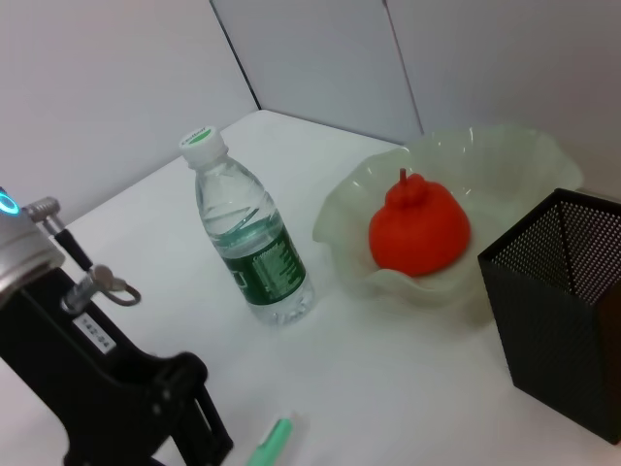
The bottle — how long is it? [mm]
Answer: About 178mm
Estimate the distance that separates the pale-green fruit plate @ (540, 156) and the bottle @ (249, 242). [mm]
Answer: About 247mm
Give your best guess for how wide the bottle is. [mm]
Answer: About 57mm
